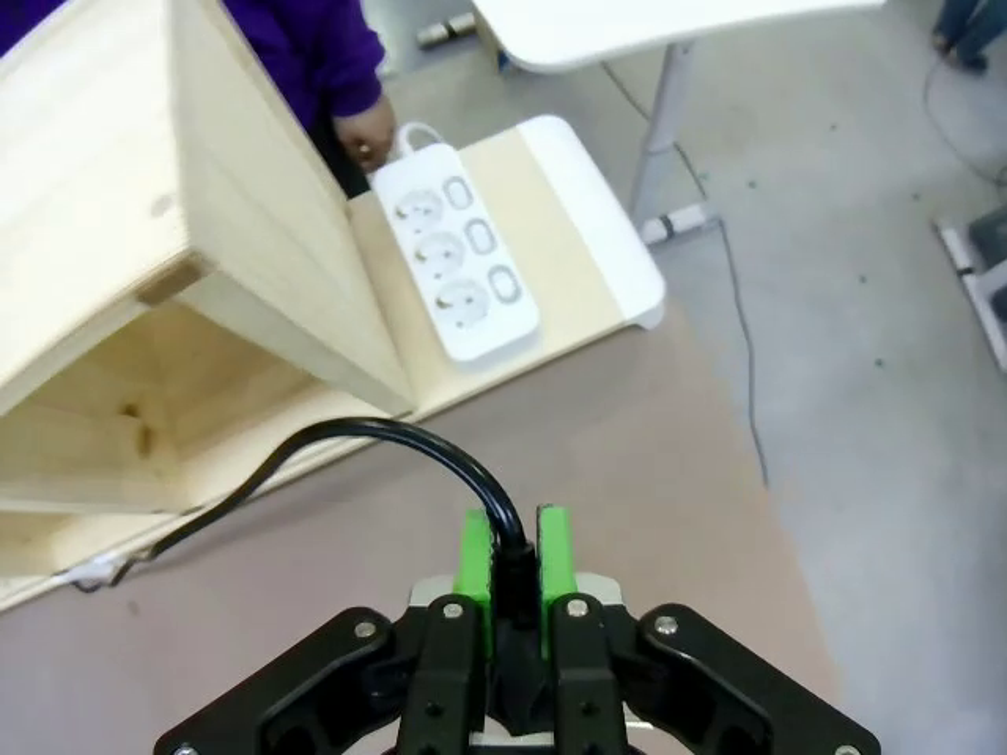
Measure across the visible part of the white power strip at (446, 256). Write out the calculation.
Real size ≈ 6.9 cm
Edges: (412, 273), (498, 231)
Size in the image = √((498 − 412)² + (273 − 231)²) = 96 px
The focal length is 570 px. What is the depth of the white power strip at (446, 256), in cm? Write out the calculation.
Depth = focal length × real size ÷ size in the image = 570 × 6.9 ÷ 96 = 41.0 cm
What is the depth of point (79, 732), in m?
0.435
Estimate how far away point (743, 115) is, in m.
1.508
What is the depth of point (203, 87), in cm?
18.5
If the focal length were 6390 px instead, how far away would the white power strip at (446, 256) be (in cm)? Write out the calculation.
Depth = focal length × real size ÷ size in the image = 6390 × 6.9 ÷ 96 = 459.3 cm
